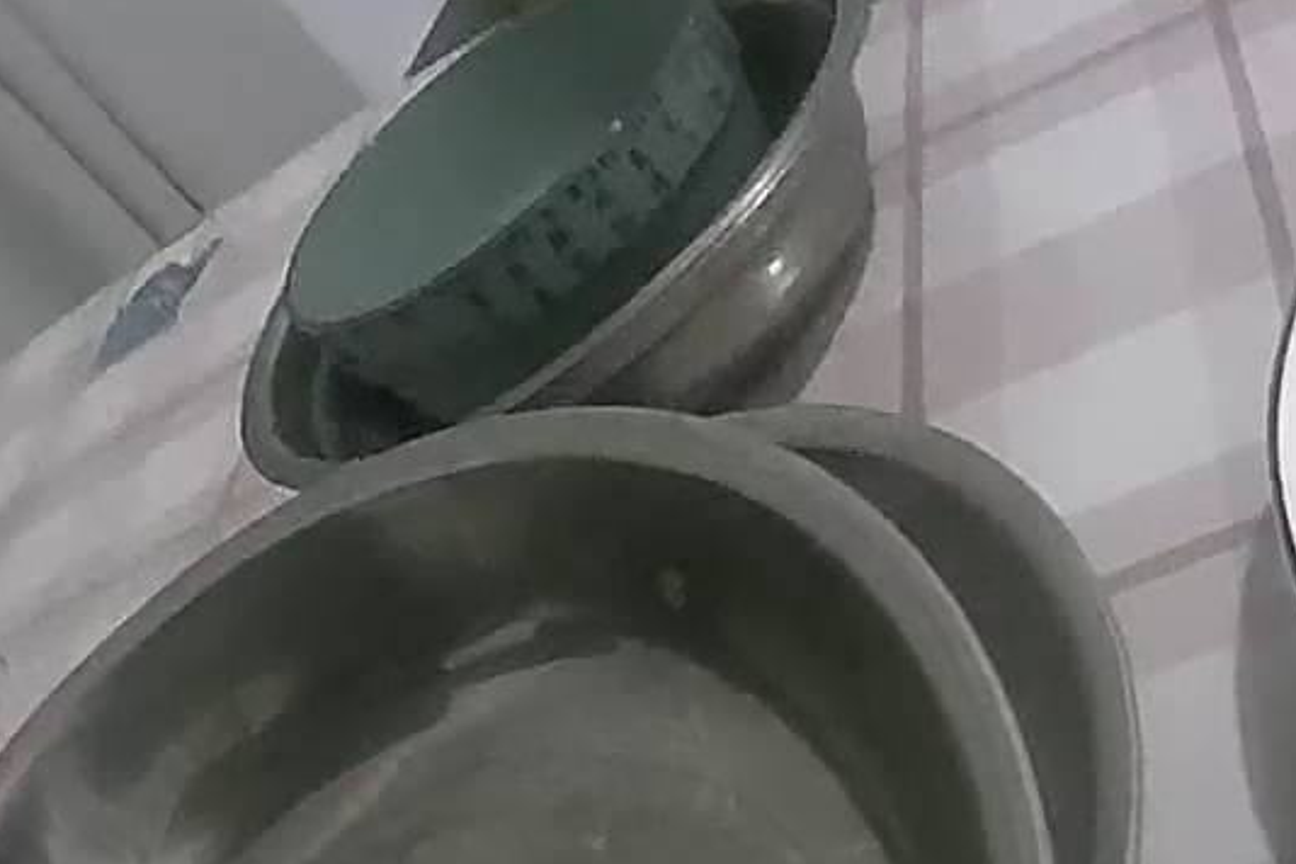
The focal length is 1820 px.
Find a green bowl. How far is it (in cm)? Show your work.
Position in the image: (552, 151)
Edge pixels: (339, 365), (717, 5)
Apparent size = sqrt((717 - 339)**2 + (365 - 5)**2) = 522 px
Physical size ~ 10.7 cm
Depth = focal length * physical size / apparent size = 1820 * 10.7 / 522 = 37.3 cm
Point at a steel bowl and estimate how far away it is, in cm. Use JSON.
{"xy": [552, 753], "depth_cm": 20.8}
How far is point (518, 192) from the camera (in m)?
0.37
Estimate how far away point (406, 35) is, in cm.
190.0
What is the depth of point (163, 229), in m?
1.86
